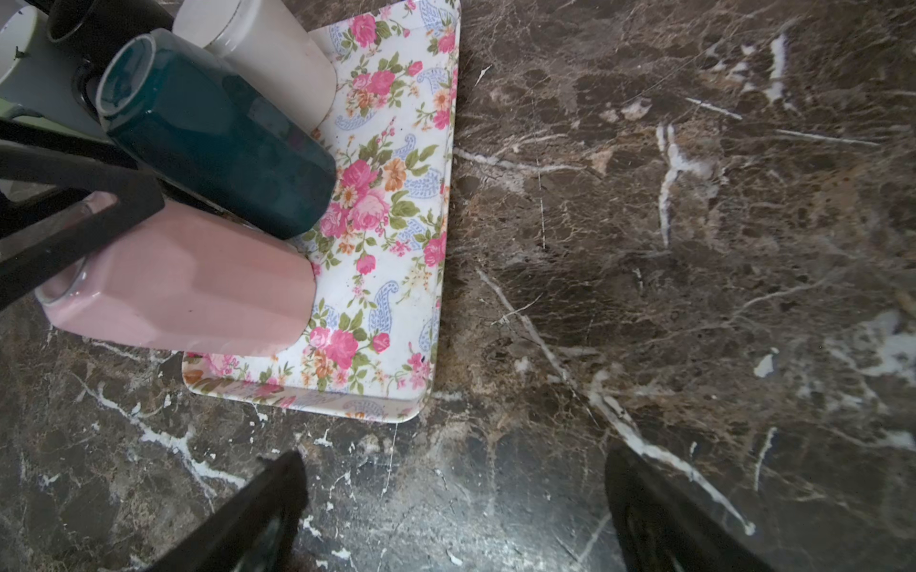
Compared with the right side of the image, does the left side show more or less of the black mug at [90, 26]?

More

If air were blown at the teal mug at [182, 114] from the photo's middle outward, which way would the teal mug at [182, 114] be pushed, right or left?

Left

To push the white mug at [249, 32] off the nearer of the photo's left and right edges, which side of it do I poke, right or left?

Right

